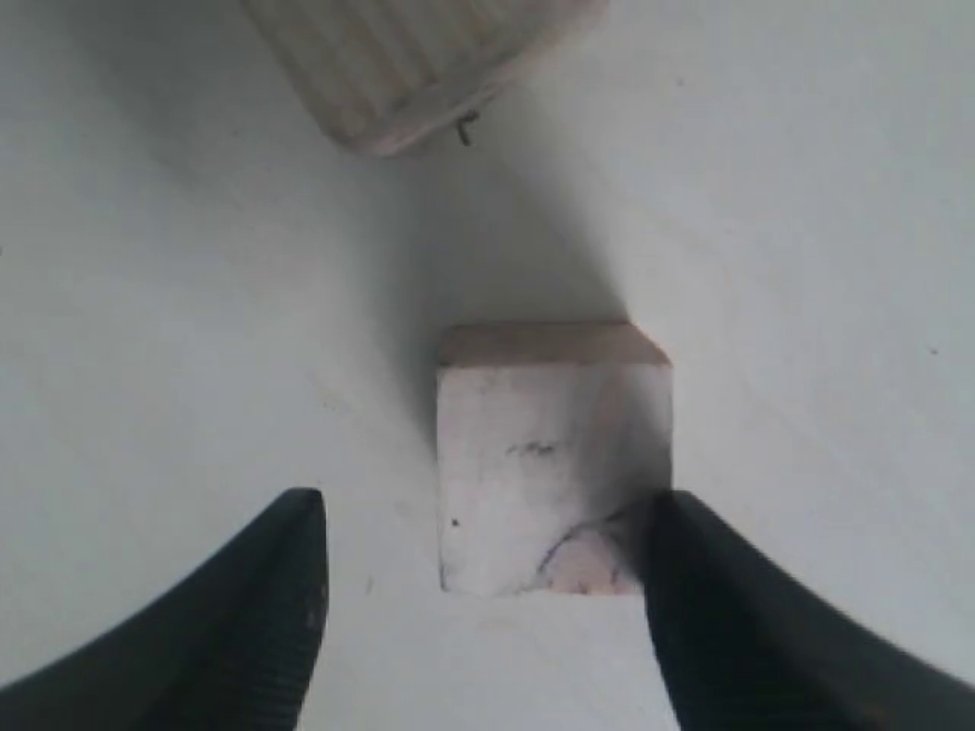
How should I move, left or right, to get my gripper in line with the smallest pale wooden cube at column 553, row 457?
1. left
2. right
2. right
